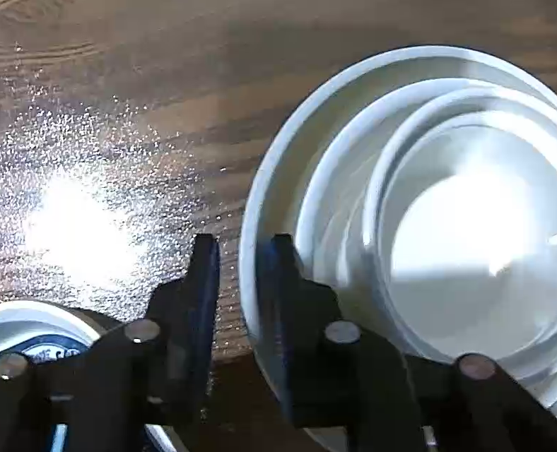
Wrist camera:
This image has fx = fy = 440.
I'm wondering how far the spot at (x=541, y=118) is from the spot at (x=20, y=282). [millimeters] 208 millimetres
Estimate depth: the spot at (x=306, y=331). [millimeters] 88 millimetres
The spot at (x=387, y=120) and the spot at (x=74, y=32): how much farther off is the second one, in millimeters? 61 millimetres
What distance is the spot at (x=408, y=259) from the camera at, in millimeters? 134 millimetres
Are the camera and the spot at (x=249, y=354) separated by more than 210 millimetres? no
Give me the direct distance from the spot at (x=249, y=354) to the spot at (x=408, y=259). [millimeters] 73 millimetres
